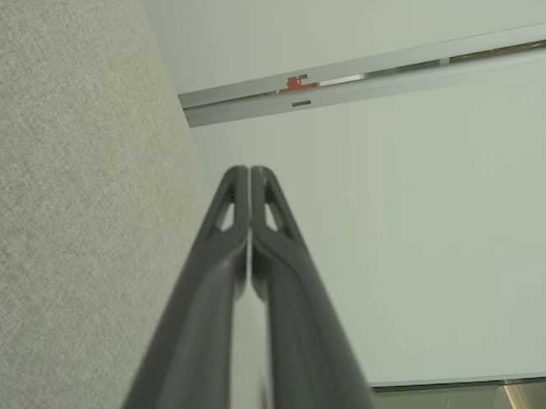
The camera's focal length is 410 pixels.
Along the viewing direction, how far away is the spot at pixel (506, 127) (cm)? Roughly is fine. Digits only.
78
Compared with the spot at pixel (56, 53), is the spot at pixel (19, 135) closer to the camera? Yes or no?
yes
Between the spot at pixel (62, 388) and the spot at pixel (286, 33), how far is it (cm)? Roughly is fine. Digits only.
62
how much deeper in the frame is the spot at pixel (229, 45) than the spot at pixel (324, 401)
[cm] Roughly is fine. Digits only.
63
i need the depth for the spot at pixel (286, 33)
[cm] Roughly is fine. Digits only.
67
Estimate depth: the spot at pixel (62, 388). [cm] Roughly is fine. Digits only.
21
